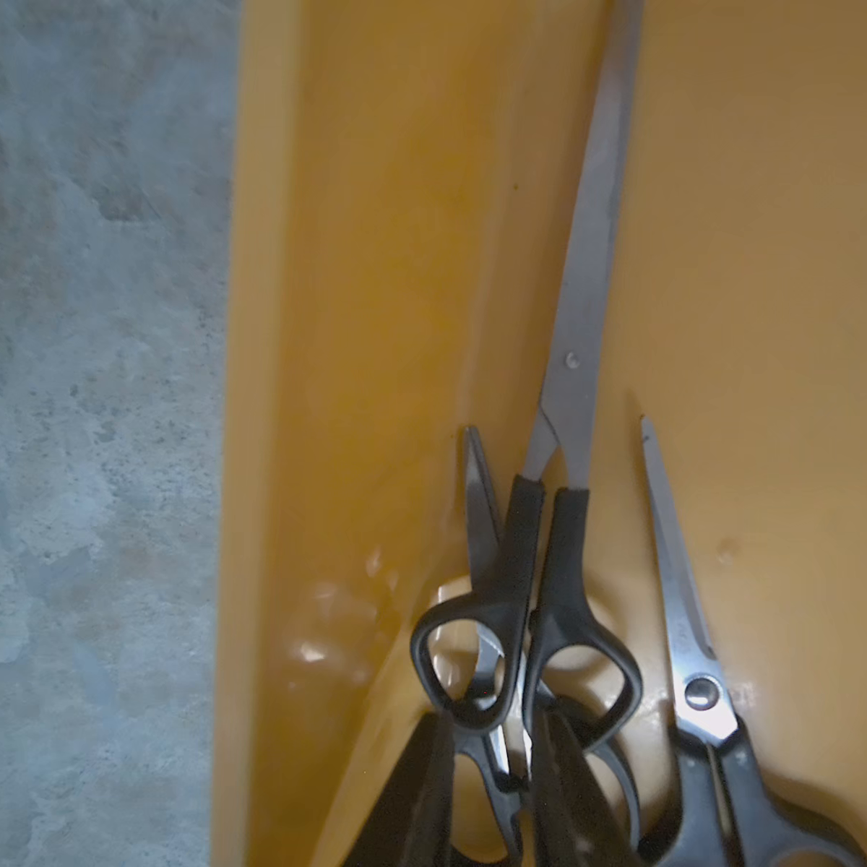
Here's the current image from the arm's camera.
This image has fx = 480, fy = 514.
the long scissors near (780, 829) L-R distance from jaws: 6.6 cm right.
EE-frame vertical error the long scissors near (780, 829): 3.6 cm down.
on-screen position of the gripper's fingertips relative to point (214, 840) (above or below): Above.
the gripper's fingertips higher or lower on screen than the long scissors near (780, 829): Higher.
